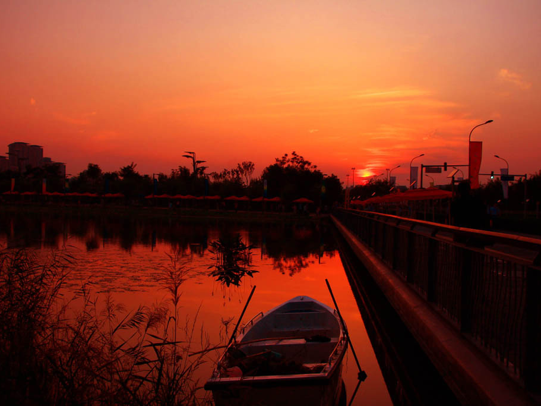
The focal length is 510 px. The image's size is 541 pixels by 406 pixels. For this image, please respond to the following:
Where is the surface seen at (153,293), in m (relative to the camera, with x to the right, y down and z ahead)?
(-2.99, 2.30, 13.06)

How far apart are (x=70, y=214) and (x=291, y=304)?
70.4m

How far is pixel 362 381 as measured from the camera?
7.30 metres

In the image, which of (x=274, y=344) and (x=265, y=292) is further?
(x=265, y=292)

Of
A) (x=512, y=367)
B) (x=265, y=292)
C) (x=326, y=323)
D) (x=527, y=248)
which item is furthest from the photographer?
(x=265, y=292)

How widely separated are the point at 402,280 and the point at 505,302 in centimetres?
564

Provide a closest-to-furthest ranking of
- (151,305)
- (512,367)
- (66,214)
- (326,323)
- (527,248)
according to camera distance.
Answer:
1. (527,248)
2. (512,367)
3. (326,323)
4. (151,305)
5. (66,214)

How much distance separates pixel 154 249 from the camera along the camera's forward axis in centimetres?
2407

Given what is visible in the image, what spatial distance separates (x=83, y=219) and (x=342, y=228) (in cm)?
3439

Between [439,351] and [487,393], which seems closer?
[487,393]

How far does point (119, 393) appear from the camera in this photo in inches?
173

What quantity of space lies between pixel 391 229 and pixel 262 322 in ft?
22.0

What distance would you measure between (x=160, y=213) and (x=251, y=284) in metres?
61.3

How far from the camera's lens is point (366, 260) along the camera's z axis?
16.2 metres

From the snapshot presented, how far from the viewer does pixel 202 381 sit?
6.98 metres

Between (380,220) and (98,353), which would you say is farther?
(380,220)

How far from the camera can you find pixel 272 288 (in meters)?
14.8

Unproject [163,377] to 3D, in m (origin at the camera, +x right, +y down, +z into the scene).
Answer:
(-1.14, 1.85, 5.42)

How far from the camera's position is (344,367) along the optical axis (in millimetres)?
7813

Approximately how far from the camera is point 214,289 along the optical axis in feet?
46.2

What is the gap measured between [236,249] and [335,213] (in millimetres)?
50214

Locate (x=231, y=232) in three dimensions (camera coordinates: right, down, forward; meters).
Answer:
(-2.90, 2.19, 38.45)

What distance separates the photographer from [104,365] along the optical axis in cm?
433
